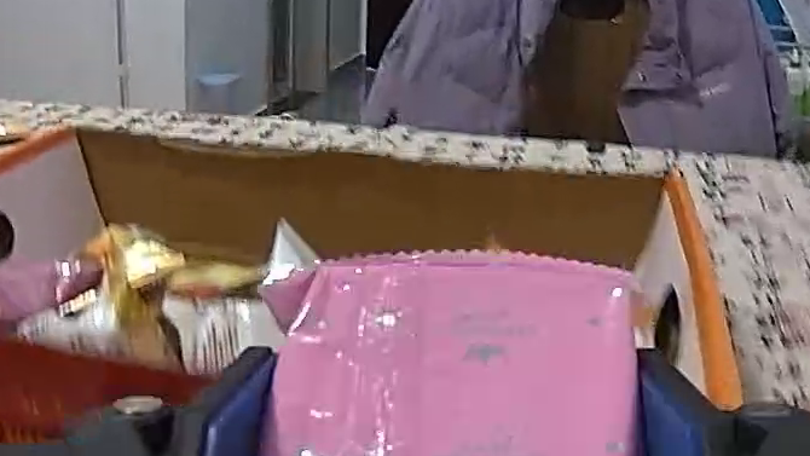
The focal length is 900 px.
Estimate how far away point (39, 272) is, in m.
0.330
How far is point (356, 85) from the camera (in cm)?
455.6
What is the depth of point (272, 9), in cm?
372.8
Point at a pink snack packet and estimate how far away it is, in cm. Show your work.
Location: (452, 408)
Edge pixels: (265, 425), (637, 446)
Apparent size = √((637 − 265)² + (446 − 425)²) = 373 px
Actual size ≈ 5.2 cm
Depth = focal length × actual size ÷ apparent size = 900 × 5.2 ÷ 373 = 12.5 cm
